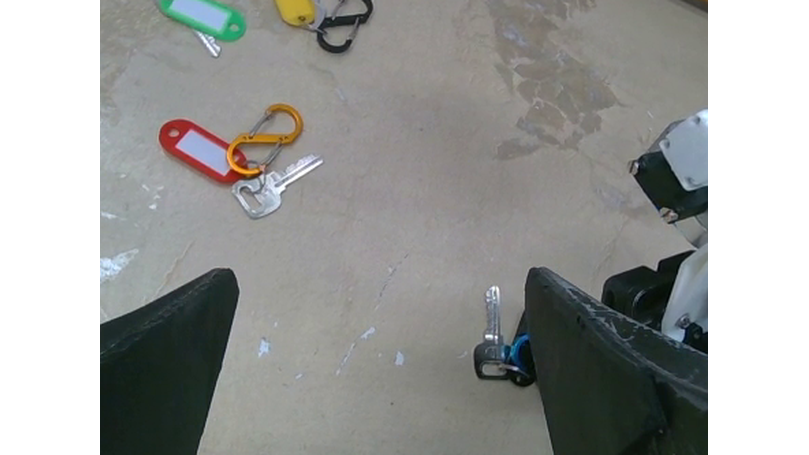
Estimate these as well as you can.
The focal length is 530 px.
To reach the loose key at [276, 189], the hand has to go left.
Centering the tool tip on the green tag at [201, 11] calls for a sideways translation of 0.111 m left.
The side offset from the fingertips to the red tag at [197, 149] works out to 0.103 m left.
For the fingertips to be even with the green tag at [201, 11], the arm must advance 0.204 m.
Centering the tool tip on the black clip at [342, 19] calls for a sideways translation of 0.032 m left.
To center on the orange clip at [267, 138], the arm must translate left.
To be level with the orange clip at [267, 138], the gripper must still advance 0.139 m.
